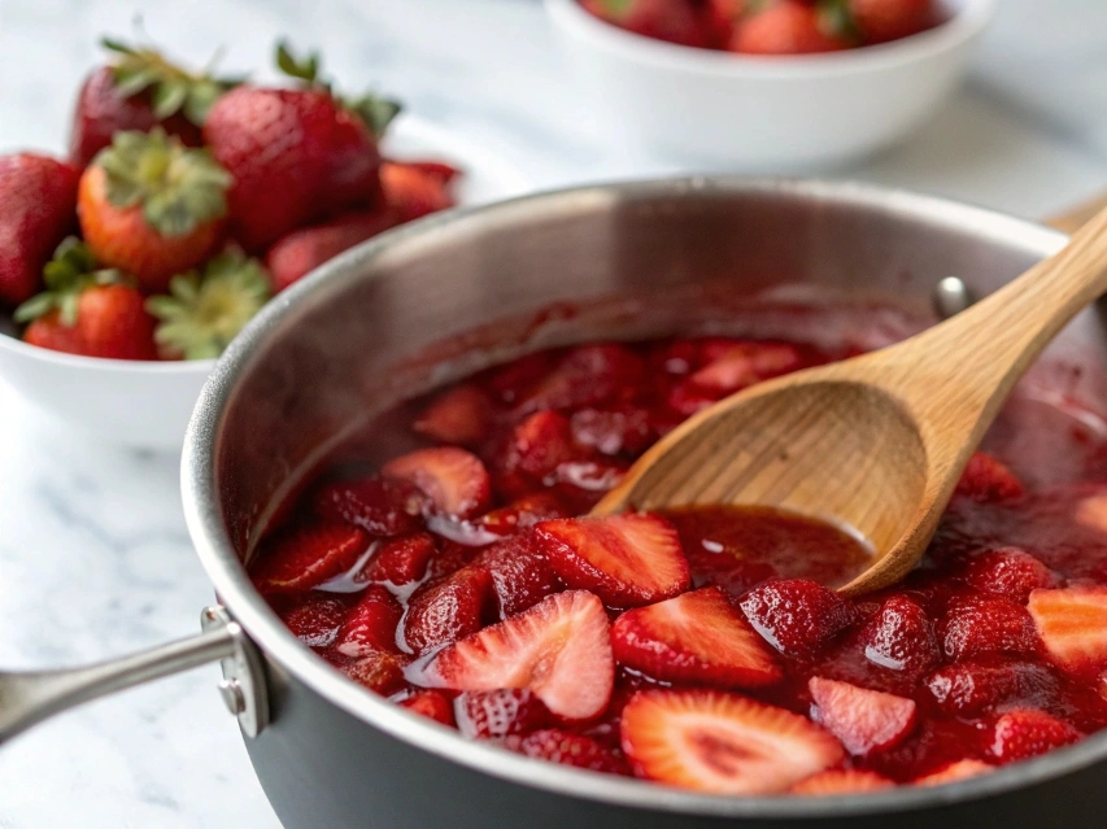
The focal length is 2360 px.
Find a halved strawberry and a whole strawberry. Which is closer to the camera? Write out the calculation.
Halved strawberry: at (722, 742), depth ≈ 41.6 cm
Whole strawberry: at (293, 153), depth ≈ 53.5 cm
Depths: 41.6 < 53.5
Answer: halved strawberry
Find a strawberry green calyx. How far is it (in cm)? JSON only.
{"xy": [165, 82], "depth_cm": 55.6}
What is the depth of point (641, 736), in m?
0.418
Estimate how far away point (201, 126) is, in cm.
55.6
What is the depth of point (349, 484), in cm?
49.2
